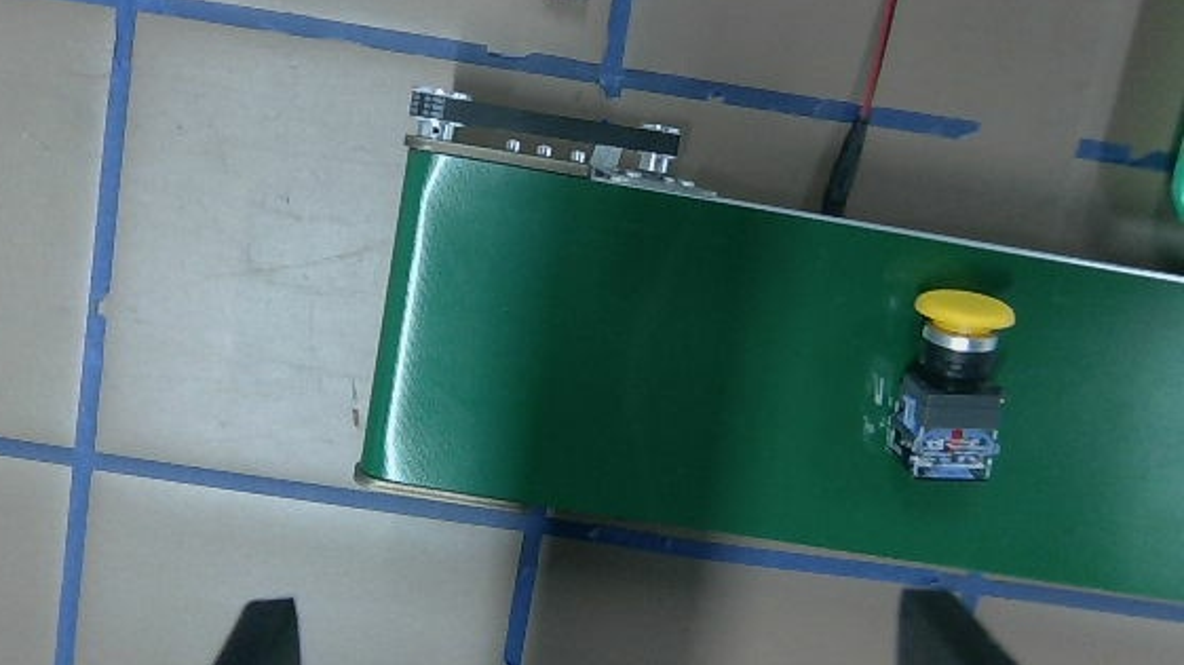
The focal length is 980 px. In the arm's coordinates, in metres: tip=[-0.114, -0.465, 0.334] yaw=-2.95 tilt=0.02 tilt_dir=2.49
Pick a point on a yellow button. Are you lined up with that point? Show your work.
Yellow button: at (965, 313)
Going straight down, the gripper lands at: (539, 316)
Gap right in the image ≈ 0.181 m
Gap up in the image ≈ -0.001 m
Image right, in the arm's axes = (cos(yaw), sin(yaw)) = (cos(-2.95), sin(-2.95)) = (-0.982, -0.190)
Image up, in the arm's axes = (-sin(yaw), cos(yaw)) = (0.190, -0.982)
Move = gap right × image right + gap up × image up = 0.181 × (-0.982, -0.190) + (-0.001) × (0.190, -0.982) = (-0.178, -0.033) m
Target = tip + move = (-0.114, -0.465) + (-0.178, -0.033) = (-0.292, -0.498) m
Distance to move = √((-0.178)² + (-0.033)²) = 0.181 m
Lined up (within 0.02 m)? 0.181 ≥ 0.02, so no
